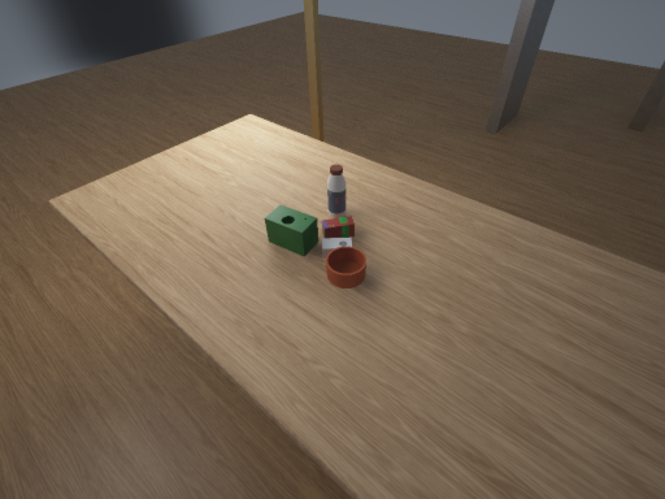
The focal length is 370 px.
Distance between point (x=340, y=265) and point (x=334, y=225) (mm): 102
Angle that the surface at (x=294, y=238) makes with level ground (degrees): 89
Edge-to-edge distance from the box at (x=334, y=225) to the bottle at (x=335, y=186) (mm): 48
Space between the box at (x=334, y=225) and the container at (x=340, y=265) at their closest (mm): 71
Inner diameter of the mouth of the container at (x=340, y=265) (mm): 77
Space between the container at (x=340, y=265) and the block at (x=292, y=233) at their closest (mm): 66
